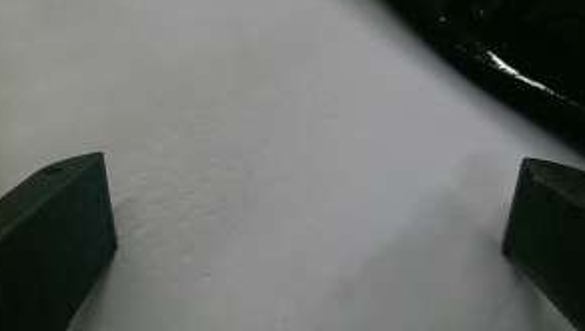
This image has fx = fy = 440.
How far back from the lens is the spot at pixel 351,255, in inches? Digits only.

3.8

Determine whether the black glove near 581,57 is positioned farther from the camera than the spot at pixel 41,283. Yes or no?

Yes.

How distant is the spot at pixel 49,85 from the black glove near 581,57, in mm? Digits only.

139

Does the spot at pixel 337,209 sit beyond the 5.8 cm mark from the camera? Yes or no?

Yes.

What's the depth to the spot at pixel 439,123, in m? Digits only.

0.116

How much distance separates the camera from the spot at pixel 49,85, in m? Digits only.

0.112

